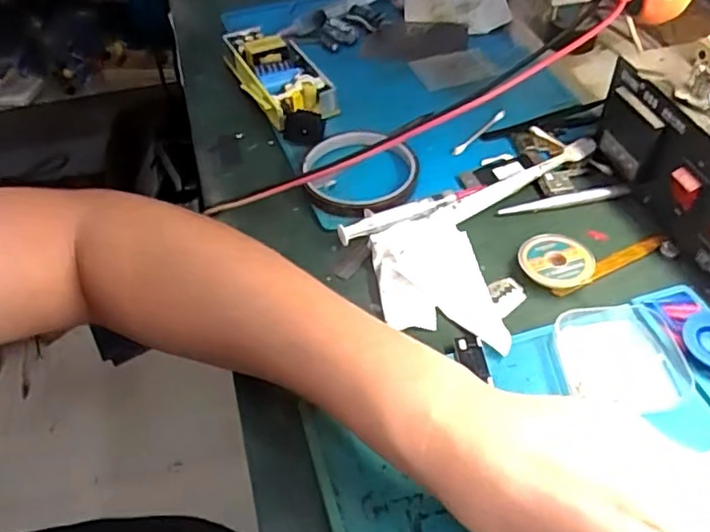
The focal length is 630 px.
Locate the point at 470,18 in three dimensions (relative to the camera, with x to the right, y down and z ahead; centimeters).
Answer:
(11.3, -24.2, 60.6)

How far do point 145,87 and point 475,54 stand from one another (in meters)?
0.578

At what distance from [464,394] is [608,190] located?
0.815ft

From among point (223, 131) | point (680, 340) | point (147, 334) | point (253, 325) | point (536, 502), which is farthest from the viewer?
point (223, 131)

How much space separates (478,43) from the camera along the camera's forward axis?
23.10 inches

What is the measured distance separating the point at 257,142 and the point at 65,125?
0.627 meters

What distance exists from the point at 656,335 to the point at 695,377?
0.032 m

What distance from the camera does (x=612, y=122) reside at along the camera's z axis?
1.409 feet

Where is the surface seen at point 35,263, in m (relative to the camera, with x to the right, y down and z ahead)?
(-0.154, -0.001, 0.303)

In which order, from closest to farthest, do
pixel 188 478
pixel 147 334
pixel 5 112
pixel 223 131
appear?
pixel 147 334 → pixel 223 131 → pixel 5 112 → pixel 188 478

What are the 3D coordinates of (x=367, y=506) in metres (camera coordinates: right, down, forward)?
(0.006, 0.114, 0.300)

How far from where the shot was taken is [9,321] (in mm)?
299

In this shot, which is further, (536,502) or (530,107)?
(530,107)

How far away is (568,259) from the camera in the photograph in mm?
391

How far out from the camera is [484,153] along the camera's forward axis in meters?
0.478

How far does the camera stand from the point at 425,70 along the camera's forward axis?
564 mm

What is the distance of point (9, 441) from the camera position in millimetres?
1164

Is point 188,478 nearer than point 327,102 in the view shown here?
No

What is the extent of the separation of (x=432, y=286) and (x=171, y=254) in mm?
165

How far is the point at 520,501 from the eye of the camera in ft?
0.775

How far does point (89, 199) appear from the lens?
33.4 centimetres

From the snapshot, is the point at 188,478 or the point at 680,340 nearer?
the point at 680,340

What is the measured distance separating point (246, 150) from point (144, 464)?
83.5 centimetres
